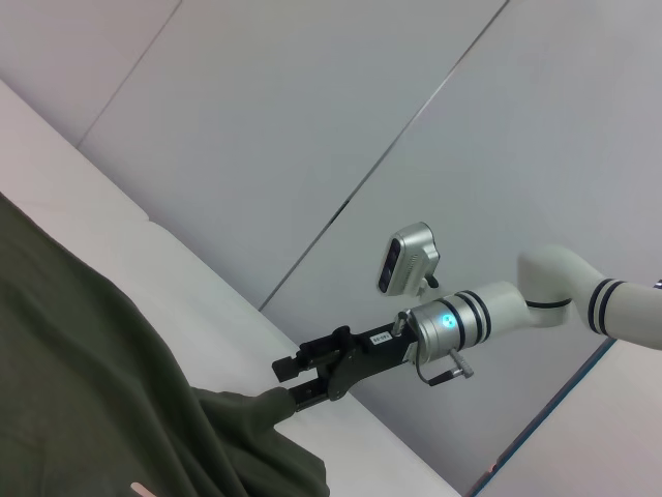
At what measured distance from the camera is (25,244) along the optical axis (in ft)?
1.811

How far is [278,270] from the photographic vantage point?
0.910 m

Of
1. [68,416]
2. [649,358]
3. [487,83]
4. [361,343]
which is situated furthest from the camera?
[649,358]

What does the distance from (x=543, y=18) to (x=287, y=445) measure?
638 mm

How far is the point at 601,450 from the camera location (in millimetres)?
2286

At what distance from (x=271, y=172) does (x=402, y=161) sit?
0.620 ft

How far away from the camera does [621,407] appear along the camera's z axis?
7.532ft

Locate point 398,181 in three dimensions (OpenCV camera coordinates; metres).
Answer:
(0.103, -0.099, 0.874)

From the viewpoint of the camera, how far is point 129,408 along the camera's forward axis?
43.7 cm

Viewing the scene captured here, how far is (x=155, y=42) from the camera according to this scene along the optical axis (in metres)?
0.940

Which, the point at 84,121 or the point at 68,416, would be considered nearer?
the point at 68,416

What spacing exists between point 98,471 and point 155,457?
0.047m

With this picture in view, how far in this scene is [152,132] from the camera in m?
0.944

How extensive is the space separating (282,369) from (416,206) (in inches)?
14.42

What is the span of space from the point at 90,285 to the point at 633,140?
2.219 ft

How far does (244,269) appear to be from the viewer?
0.919m

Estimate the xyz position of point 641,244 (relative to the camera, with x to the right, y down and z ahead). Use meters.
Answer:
(0.406, -0.010, 0.815)

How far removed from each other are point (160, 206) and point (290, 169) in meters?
0.205

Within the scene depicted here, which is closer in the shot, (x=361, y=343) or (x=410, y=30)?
(x=361, y=343)

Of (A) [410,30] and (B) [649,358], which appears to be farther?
(B) [649,358]

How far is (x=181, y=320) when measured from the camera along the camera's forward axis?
667 millimetres

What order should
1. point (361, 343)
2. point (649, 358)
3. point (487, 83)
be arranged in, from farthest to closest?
point (649, 358)
point (487, 83)
point (361, 343)

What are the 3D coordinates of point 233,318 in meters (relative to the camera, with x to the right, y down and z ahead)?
(-0.113, 0.082, 0.785)
